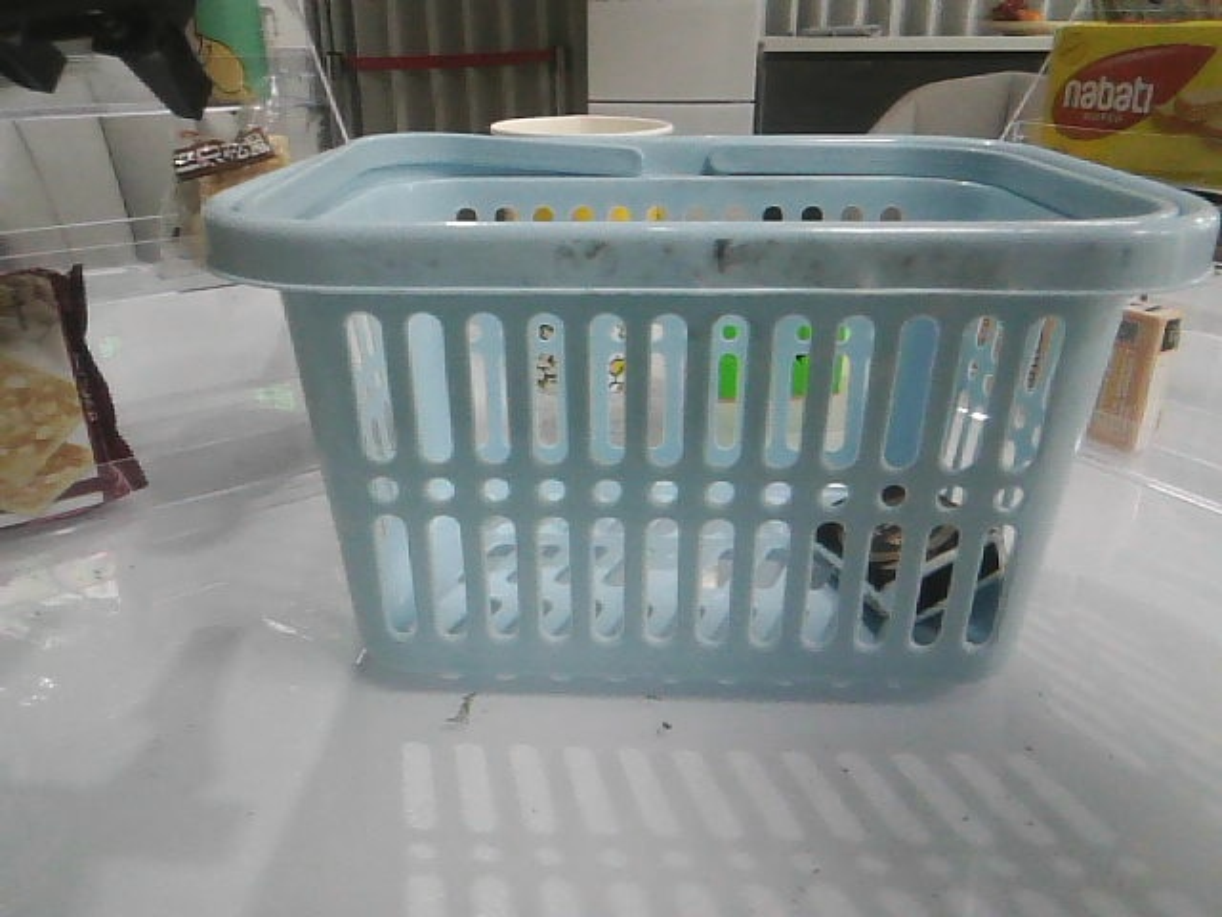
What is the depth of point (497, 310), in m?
0.290
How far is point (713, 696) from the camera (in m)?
0.362
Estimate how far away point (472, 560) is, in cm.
33.3
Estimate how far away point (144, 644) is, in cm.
39.1
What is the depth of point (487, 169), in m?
0.470
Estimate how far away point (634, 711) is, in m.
0.356
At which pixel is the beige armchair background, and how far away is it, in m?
(988, 107), 1.628 m
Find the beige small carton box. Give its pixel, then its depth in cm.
(1154, 333), 52.3 cm
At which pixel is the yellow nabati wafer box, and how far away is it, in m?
(1148, 98), 0.585 m
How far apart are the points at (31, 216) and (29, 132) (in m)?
0.172
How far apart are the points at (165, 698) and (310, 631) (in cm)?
6.2
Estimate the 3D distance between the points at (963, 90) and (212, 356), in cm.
141.7
